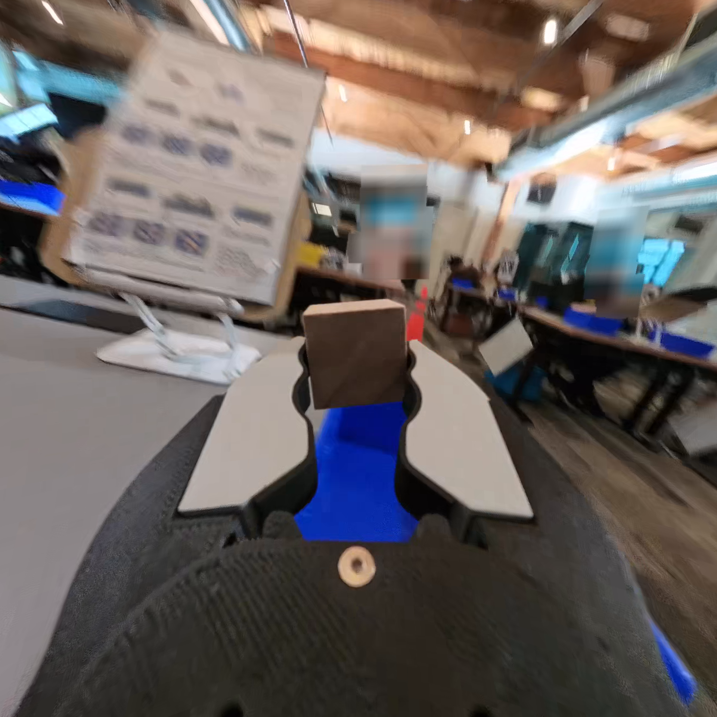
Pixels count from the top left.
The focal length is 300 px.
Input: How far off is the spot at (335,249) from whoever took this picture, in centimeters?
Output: The depth is 257.0 centimeters.
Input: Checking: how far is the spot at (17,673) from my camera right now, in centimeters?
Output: About 16.7 centimeters from the camera.
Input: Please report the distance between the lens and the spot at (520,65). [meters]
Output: Its depth is about 3.451 meters.
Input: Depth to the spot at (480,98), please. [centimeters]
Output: Maybe 453.7 centimeters.
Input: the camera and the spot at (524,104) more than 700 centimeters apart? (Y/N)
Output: N
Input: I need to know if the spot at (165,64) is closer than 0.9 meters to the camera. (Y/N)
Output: Y
